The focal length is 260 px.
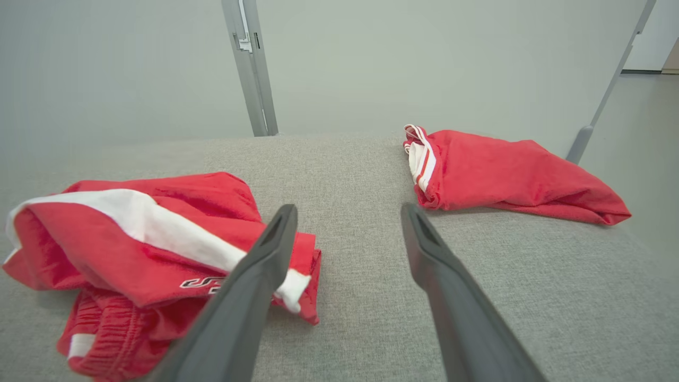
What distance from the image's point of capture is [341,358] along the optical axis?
0.165 meters

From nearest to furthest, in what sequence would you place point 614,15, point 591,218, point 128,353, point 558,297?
point 128,353
point 558,297
point 591,218
point 614,15

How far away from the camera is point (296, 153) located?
1.201 feet

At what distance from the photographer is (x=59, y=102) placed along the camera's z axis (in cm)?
59.9

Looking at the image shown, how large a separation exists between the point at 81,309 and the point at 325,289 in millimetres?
163

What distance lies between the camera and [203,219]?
6.76 inches

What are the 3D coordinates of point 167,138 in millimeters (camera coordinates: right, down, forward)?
(-455, -143, 687)

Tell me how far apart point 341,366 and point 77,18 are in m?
0.805

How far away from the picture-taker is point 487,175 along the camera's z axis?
10.67 inches

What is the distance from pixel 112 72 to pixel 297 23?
1.449 feet

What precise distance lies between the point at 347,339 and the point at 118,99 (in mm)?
769

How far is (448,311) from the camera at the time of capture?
67 mm

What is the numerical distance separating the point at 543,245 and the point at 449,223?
0.084 meters

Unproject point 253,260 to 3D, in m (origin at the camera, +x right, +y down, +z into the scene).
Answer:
(-0.026, 0.021, 0.080)

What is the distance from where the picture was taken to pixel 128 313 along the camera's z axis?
0.145 m

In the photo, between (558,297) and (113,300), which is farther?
(558,297)

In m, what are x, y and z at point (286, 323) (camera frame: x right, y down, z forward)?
(-0.036, 0.092, 0.181)

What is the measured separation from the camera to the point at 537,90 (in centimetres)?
67.5

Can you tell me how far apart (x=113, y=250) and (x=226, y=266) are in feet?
0.216

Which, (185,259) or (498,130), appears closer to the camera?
(185,259)

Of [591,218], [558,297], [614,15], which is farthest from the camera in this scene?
[614,15]

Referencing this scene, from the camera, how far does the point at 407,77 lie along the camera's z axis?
63.5 centimetres

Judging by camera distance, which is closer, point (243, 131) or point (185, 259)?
point (185, 259)
